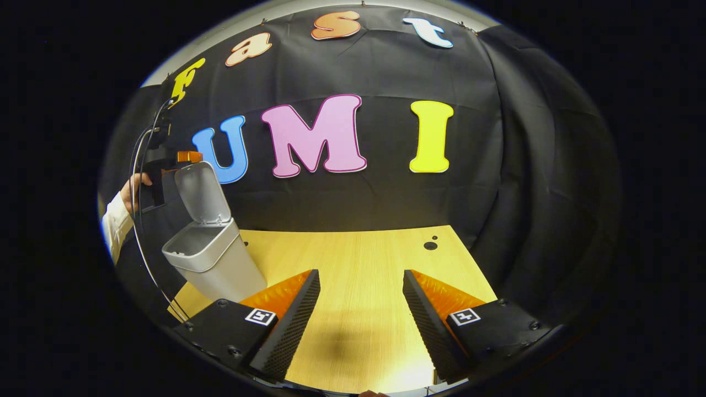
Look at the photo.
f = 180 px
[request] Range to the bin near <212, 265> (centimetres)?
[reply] 27.4 cm.
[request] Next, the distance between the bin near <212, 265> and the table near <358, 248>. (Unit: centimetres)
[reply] 53.2 cm.
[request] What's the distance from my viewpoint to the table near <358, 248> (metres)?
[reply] 0.685 m.
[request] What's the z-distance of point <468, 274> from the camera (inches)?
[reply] 18.6 in.
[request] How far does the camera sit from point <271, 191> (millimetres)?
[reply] 678 mm.
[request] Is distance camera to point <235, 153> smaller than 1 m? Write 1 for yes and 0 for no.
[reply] 1
